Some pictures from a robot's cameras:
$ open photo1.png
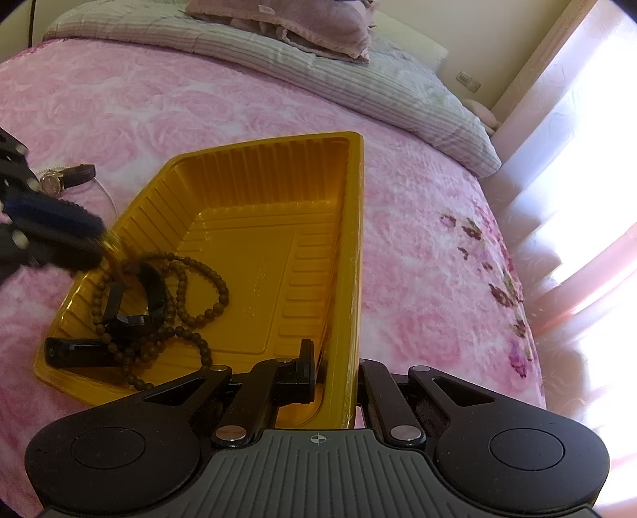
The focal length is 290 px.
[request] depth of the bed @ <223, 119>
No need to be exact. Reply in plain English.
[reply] It's roughly 0.42 m from the lens.
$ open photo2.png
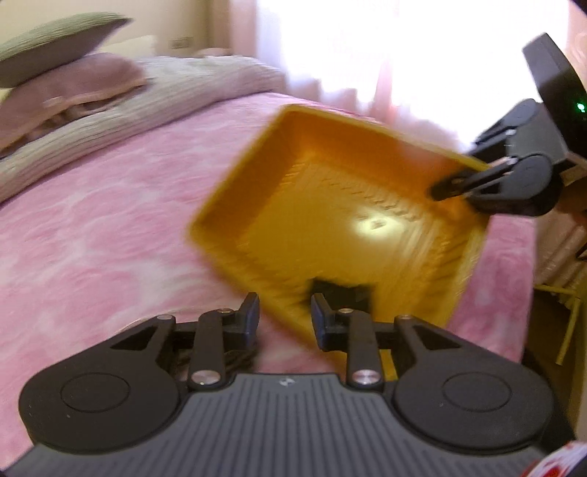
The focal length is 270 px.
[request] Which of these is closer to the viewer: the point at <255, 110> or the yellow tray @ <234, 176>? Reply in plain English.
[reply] The yellow tray @ <234, 176>.
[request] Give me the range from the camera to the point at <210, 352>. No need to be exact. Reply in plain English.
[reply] Its depth is about 0.07 m.
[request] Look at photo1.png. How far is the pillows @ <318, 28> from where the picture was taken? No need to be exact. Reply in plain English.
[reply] About 0.52 m.
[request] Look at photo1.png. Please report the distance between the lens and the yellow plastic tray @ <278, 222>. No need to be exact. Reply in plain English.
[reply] The camera is 0.26 m from the yellow plastic tray @ <278, 222>.
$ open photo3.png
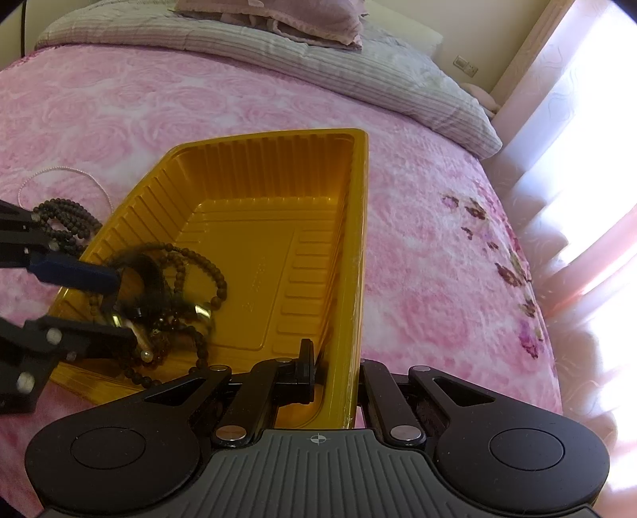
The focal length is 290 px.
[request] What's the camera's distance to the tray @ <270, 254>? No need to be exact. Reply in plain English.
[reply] I'd say 0.24 m.
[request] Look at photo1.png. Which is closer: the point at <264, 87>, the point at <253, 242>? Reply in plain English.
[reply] I'd say the point at <253, 242>.
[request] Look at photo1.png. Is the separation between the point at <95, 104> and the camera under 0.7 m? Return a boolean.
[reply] True
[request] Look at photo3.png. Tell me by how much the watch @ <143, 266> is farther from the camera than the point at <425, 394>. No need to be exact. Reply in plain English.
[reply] 0.13 m farther.
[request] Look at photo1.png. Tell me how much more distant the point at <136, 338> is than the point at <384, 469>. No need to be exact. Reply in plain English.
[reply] 0.13 m behind.
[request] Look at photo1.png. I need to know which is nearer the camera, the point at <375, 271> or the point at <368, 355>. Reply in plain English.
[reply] The point at <368, 355>, I think.
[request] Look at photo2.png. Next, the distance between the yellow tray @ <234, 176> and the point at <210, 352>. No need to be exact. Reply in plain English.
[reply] Around 0.25 m.
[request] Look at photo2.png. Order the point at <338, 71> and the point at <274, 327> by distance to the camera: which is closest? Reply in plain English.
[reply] The point at <274, 327>, it seems.
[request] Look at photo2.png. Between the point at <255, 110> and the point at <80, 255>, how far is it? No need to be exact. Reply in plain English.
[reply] roughly 0.58 m
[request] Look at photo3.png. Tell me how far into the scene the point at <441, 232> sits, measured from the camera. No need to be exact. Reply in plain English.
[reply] About 0.41 m.
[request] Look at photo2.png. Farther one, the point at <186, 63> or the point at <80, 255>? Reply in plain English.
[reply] It's the point at <186, 63>.
